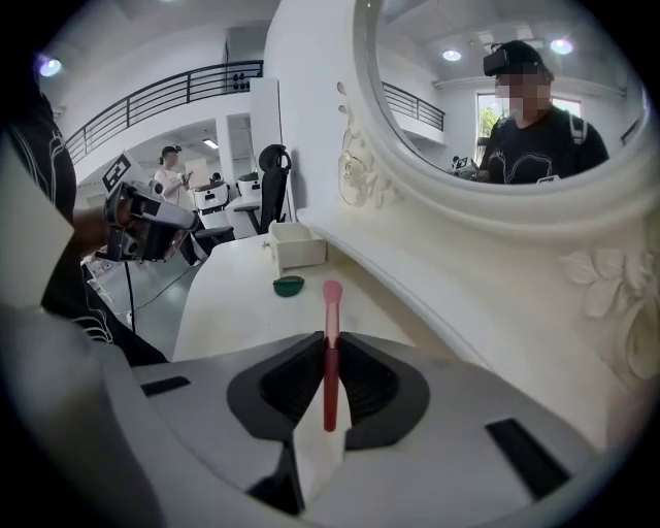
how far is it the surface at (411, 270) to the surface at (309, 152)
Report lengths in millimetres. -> 749 mm.
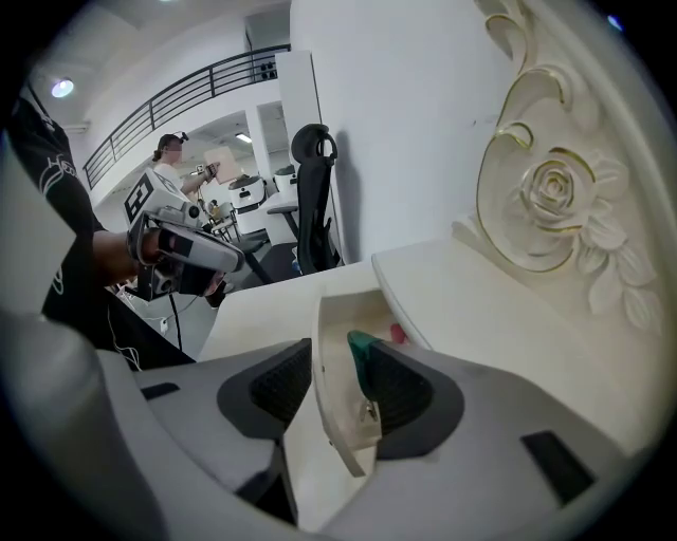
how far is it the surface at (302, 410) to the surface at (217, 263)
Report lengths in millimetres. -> 180 mm.
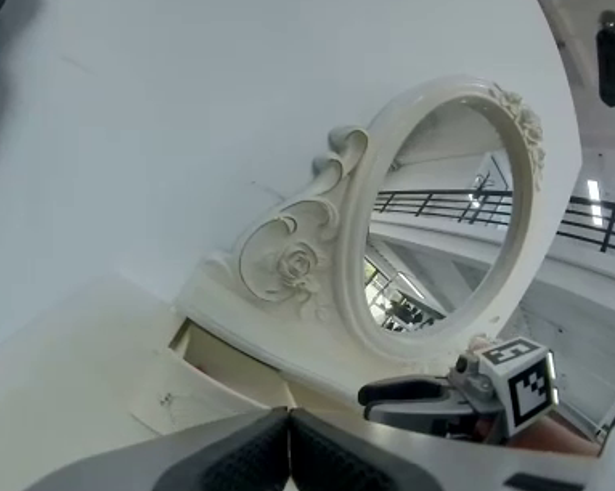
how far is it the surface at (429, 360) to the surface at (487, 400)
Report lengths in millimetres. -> 388 mm.
